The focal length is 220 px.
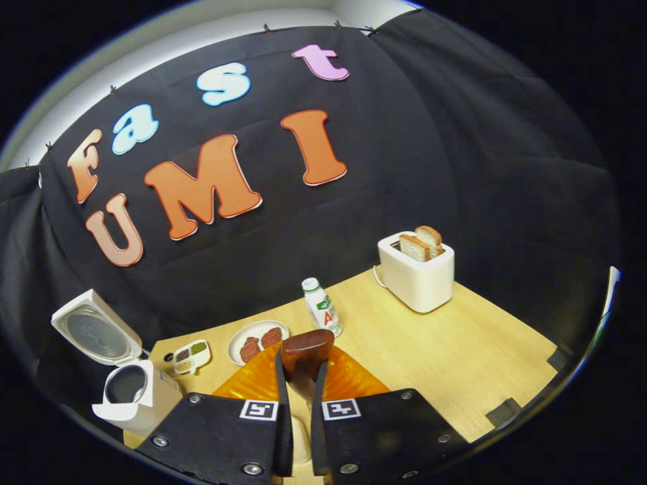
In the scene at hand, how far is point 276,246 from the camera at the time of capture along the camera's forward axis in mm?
743

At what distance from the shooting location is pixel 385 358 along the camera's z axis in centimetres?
39.9

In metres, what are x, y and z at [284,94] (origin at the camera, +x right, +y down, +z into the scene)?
(-0.115, -0.588, 0.577)

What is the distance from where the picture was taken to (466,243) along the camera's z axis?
2.779 feet

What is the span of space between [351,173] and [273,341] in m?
0.664

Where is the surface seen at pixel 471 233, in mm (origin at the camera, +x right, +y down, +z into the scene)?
(667, -49, 801)

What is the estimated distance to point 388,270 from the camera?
58.9cm

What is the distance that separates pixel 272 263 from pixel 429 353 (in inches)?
23.72

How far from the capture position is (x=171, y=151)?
0.544 metres

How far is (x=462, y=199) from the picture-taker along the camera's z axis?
2.575 ft

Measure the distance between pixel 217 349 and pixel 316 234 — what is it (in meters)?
0.574

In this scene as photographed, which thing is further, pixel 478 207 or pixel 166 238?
pixel 478 207

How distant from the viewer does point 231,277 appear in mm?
742

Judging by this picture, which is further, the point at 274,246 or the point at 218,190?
the point at 274,246

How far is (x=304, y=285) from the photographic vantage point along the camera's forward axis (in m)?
0.480

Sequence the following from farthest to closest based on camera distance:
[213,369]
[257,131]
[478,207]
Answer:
[478,207], [257,131], [213,369]

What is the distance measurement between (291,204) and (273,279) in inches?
12.55

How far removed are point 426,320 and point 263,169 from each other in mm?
692

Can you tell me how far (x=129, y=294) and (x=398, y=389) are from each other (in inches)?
43.76

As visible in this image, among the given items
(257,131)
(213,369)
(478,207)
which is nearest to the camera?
(213,369)

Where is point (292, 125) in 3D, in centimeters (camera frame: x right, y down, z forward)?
(-9.3, -44.7, 62.3)

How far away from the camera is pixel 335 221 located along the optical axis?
2.499ft

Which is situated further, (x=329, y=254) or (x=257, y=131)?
(x=329, y=254)
